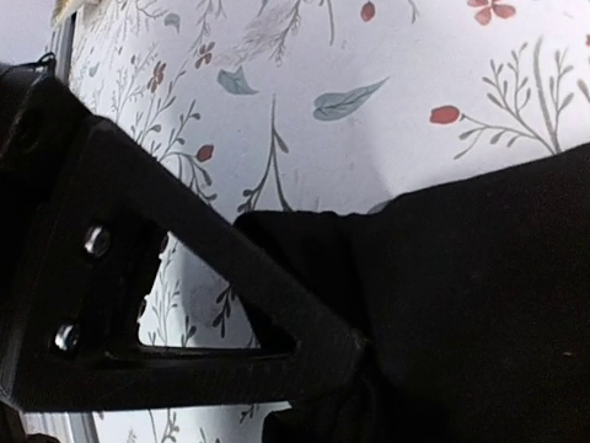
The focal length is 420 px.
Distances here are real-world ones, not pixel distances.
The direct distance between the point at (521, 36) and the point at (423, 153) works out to 4.2 centimeters.
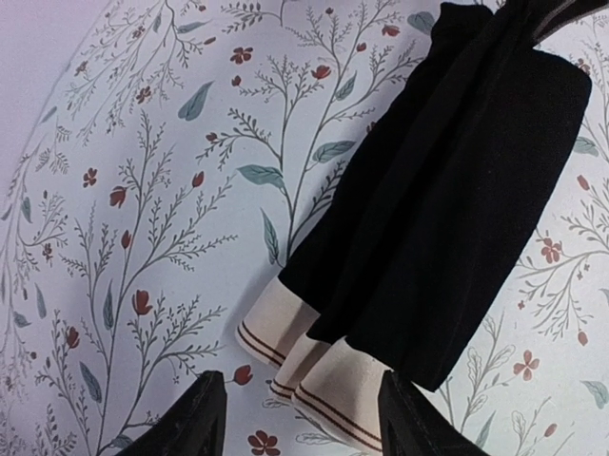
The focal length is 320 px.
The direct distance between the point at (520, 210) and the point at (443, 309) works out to 6.5 centimeters.
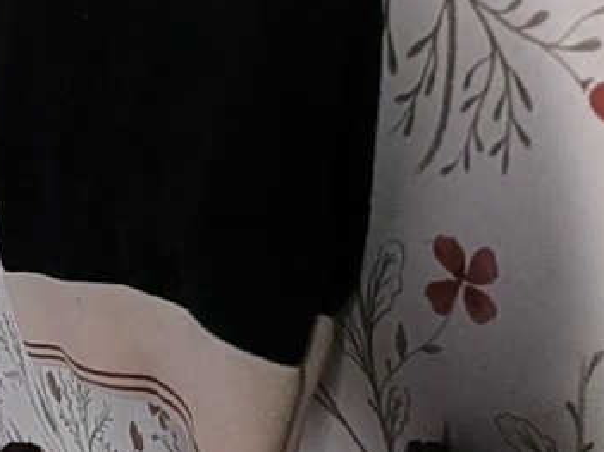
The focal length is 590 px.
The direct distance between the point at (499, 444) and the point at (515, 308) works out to 2.4 centimeters.
